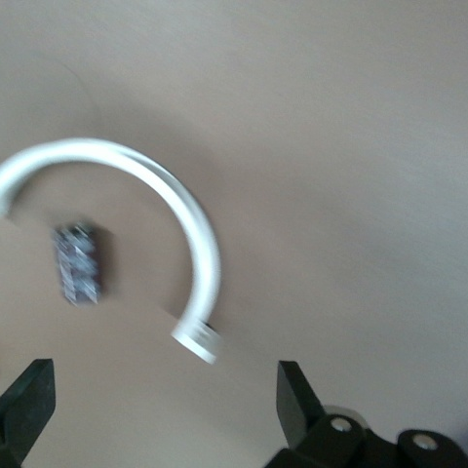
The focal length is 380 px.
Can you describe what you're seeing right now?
A blurry white curved object and a small, dark, shiny object are on a plain pale surface, with my black gripper jaws at the bottom edge.
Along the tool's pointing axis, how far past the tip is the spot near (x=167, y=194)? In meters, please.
Approx. 0.059 m.
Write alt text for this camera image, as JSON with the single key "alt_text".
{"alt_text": "Blurry view of a white arc-shaped item and a small dark patterned item on a beige-grey surface, with black gripper jaws below."}
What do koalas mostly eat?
Koalas mostly eat eucalyptus leaves.
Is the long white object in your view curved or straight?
Curved
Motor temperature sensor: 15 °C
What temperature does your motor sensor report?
15 °C
